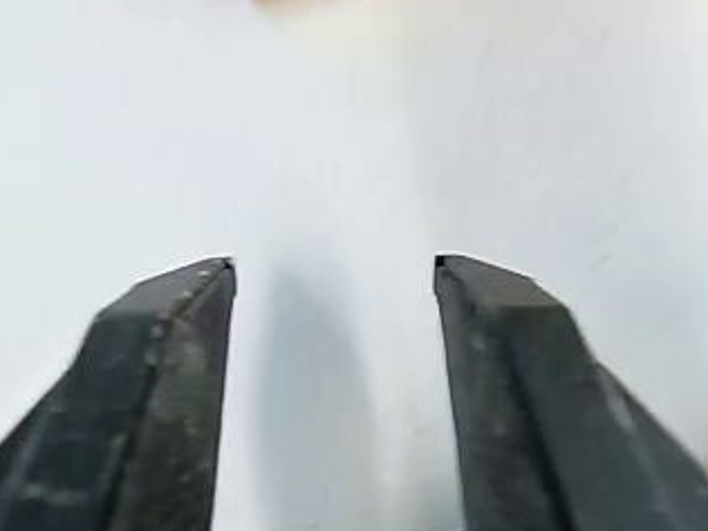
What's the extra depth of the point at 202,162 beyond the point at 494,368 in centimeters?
5.7

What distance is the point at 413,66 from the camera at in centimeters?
12.5

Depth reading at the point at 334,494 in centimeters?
11.1

